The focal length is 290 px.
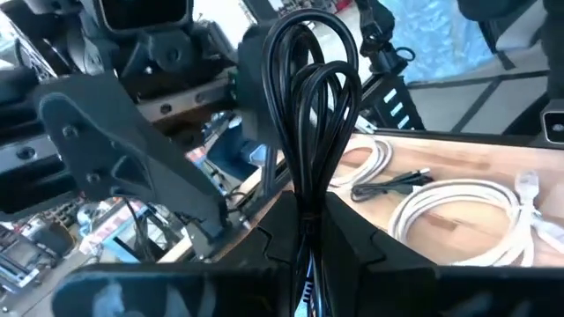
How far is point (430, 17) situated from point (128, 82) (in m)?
2.638

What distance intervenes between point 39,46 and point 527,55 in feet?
9.650

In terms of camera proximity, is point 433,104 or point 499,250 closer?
point 499,250

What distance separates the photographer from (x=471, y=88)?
221.4cm

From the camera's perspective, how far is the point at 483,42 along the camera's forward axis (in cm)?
212.9

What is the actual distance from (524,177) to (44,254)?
227.47 inches

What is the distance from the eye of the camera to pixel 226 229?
620 mm

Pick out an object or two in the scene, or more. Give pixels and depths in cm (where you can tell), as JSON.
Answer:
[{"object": "black coil", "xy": [310, 190], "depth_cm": 9.8}, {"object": "coiled black USB cable", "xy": [307, 97]}]

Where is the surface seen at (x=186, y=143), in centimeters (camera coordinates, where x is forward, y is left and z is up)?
(18.2, 6.3, 1.1)

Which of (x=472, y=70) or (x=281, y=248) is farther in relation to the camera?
(x=472, y=70)

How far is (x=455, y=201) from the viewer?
1.205 feet

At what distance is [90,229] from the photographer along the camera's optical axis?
155.4 cm

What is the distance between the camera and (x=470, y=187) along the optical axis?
1.143ft

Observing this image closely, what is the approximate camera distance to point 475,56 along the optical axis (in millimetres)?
2240

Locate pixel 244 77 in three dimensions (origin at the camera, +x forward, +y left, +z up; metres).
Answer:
(0.164, 0.023, 0.048)

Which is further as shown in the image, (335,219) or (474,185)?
(474,185)

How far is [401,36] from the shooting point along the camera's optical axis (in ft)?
8.141

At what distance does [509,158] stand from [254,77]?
37.8 cm
